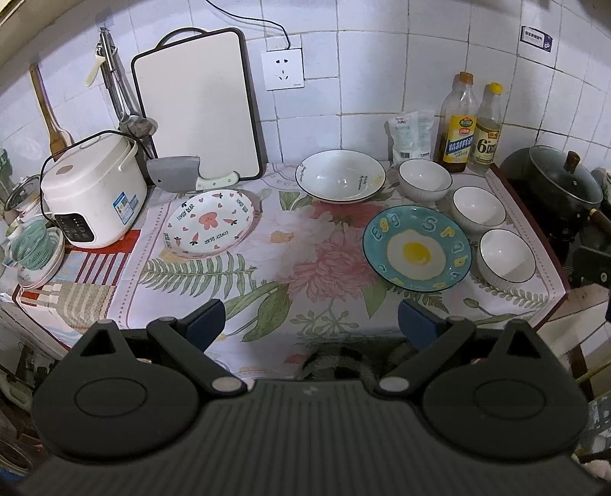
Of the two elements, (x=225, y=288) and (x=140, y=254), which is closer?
(x=225, y=288)

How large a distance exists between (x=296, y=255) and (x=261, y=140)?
1.095 ft

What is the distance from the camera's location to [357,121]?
64.5 centimetres

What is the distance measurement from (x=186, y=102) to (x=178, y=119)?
49mm

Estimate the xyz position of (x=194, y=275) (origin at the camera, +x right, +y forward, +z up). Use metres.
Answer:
(-0.214, 0.508, -0.074)

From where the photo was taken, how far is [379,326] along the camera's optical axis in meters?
0.415

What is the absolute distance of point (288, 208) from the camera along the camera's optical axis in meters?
0.611

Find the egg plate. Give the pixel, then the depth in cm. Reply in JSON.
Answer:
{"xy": [417, 247], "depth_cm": 50.3}

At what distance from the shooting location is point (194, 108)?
0.572 meters

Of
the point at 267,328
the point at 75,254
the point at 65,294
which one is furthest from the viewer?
the point at 75,254

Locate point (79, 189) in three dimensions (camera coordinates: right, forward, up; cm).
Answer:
(-47.1, 44.1, 9.6)

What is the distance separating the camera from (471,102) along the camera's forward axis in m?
0.538

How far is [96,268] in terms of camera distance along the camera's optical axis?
1.756ft

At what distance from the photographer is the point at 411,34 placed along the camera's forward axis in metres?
0.473

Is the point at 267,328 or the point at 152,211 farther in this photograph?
the point at 152,211

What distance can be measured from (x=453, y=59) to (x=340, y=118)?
0.319 m

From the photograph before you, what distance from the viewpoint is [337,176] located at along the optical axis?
2.221 feet

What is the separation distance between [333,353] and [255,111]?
0.544 metres
